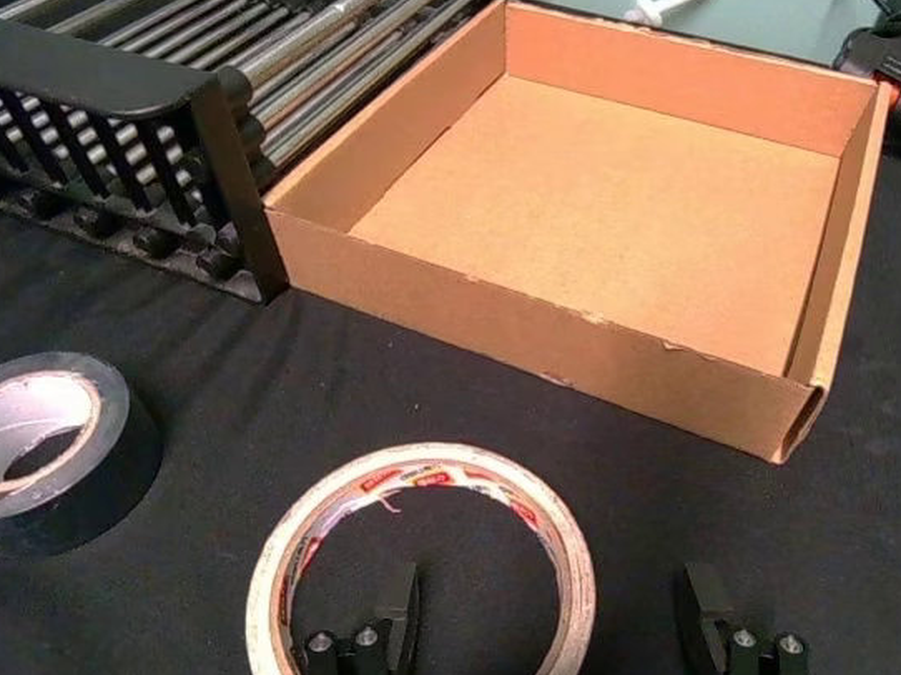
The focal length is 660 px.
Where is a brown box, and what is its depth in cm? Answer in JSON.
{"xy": [617, 210], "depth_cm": 29.4}
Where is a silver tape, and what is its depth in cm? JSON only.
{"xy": [384, 472], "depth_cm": 20.3}
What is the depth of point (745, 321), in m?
0.253
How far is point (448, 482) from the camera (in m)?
0.207
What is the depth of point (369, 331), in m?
0.246
